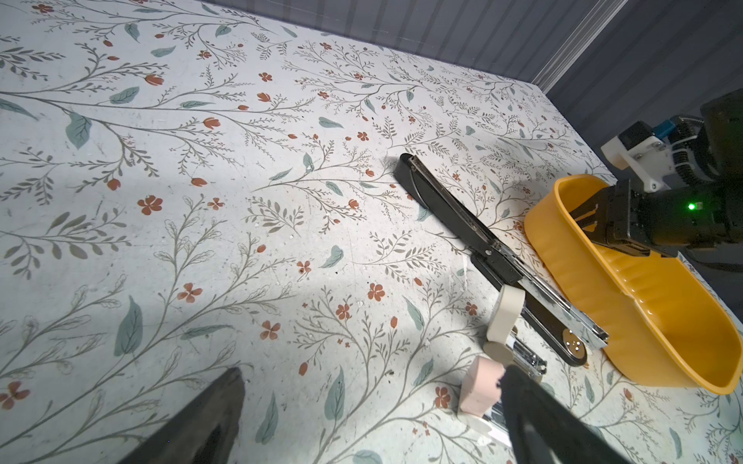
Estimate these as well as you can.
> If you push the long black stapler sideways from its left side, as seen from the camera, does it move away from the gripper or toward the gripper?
away from the gripper
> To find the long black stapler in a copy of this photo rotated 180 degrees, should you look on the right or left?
left
